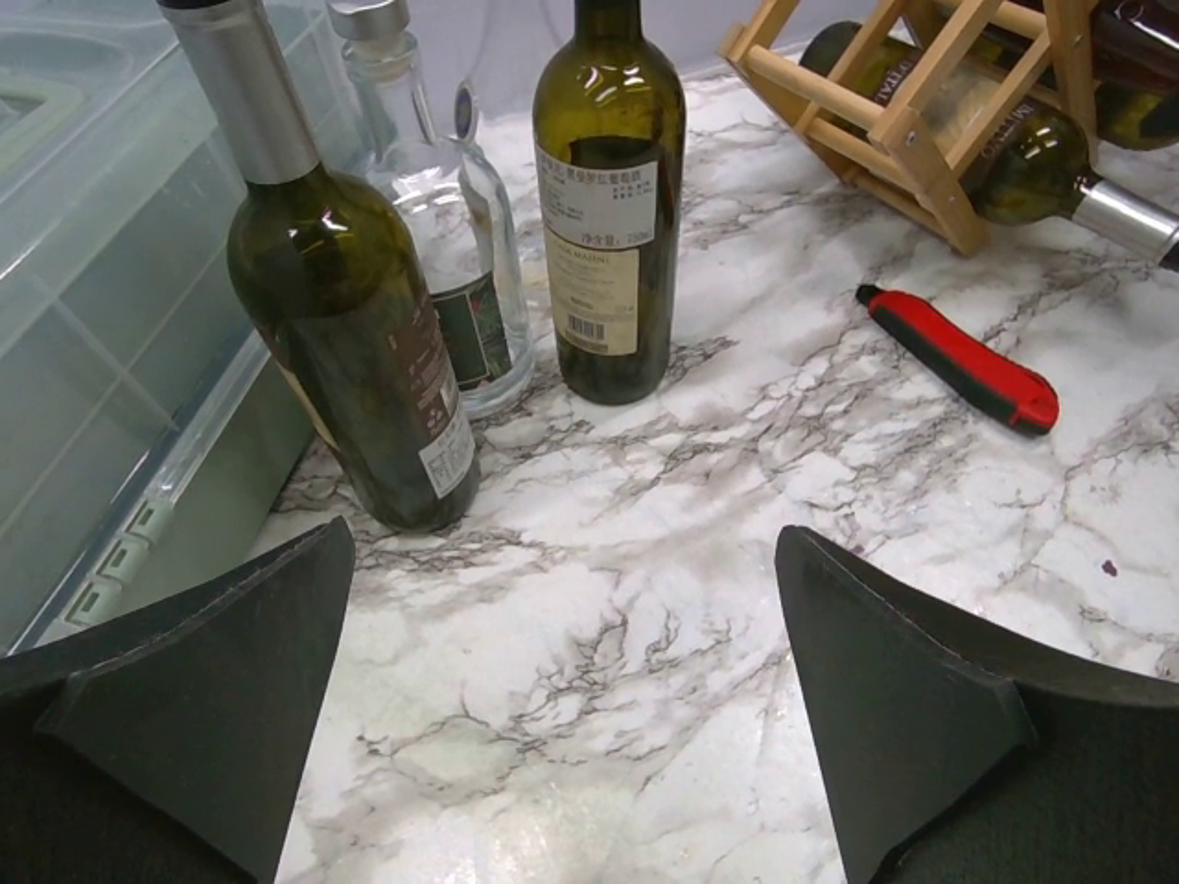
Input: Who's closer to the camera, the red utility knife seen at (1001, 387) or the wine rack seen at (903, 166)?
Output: It's the wine rack.
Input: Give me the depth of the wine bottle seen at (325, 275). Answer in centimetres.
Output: The depth is 27.1 centimetres.
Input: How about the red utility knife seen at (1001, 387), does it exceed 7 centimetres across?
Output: No.
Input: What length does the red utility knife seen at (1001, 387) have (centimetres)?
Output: About 15.5 centimetres, I think.
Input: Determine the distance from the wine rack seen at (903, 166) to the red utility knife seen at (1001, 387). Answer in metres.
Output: 0.154 metres or so.
